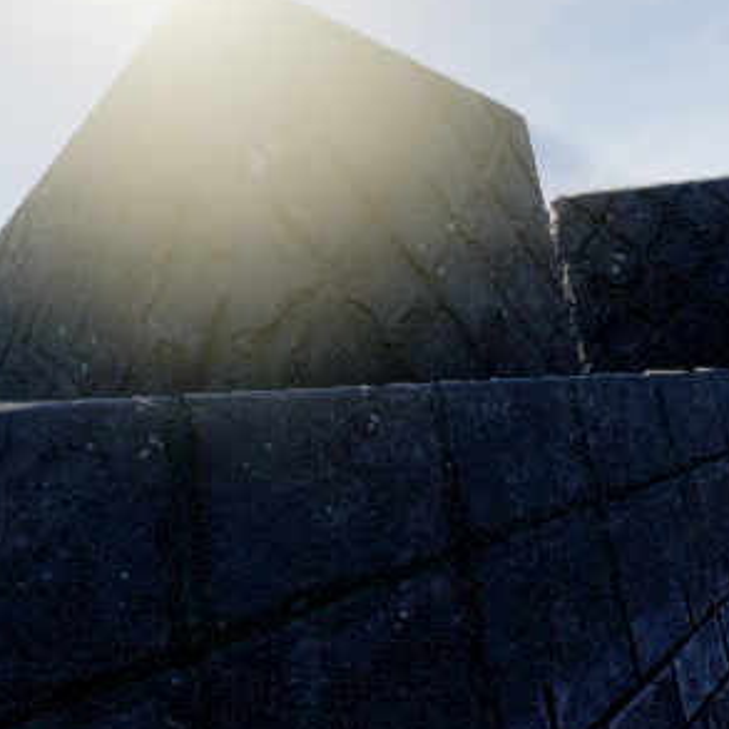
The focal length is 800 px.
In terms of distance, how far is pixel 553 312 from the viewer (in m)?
2.44

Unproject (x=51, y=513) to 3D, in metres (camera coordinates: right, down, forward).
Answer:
(-0.30, 0.14, 0.90)

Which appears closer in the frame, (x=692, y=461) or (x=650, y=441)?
(x=650, y=441)

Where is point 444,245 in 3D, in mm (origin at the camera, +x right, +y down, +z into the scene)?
(211, -316, 2053)

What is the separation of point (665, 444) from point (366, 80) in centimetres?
126

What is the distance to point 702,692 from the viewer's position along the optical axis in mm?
1996

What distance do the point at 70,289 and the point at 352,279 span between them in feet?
2.07

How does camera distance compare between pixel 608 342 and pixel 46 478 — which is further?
pixel 608 342

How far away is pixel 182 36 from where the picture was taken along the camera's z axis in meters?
1.67

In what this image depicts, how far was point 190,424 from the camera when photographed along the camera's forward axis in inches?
40.8

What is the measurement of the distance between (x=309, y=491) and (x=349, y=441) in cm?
11

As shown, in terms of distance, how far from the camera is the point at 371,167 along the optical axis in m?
1.88

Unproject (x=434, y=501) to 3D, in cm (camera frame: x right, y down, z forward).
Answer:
(12, 21, 136)

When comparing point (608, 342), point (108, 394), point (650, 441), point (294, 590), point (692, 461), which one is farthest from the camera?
point (608, 342)

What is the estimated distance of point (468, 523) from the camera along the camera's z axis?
4.65 ft

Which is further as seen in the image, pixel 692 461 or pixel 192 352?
pixel 692 461

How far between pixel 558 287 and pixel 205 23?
139cm

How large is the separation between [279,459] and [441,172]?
4.00ft

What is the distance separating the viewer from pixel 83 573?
91 cm

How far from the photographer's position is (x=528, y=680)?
1452 millimetres

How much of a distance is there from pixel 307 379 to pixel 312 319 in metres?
0.12

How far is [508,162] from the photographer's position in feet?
8.00

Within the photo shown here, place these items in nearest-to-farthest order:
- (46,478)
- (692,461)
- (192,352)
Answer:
(46,478), (192,352), (692,461)
